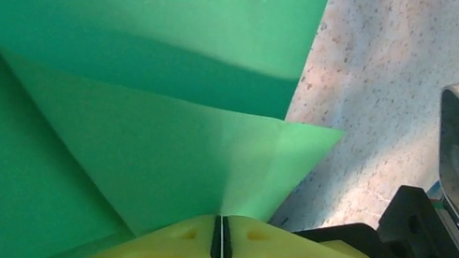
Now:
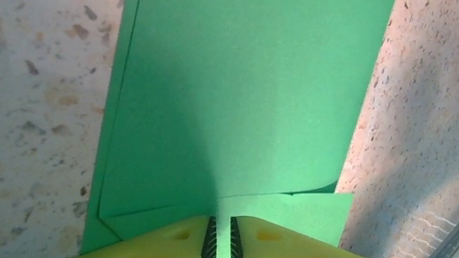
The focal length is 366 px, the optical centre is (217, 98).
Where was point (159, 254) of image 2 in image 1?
on the gripper
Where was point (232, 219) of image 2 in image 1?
on the gripper
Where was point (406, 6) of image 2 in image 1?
out of view
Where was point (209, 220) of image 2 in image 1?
on the gripper
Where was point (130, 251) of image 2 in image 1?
on the gripper
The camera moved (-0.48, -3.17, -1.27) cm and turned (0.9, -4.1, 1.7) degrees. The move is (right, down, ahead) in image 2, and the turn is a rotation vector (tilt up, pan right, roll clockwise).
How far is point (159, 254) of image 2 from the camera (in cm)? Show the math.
Same point in image 1: it moves with the camera, so can't triangulate
Depth ~ 7.0 cm
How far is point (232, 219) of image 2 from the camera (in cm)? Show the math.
Same point in image 1: it moves with the camera, so can't triangulate
Depth ~ 8.9 cm
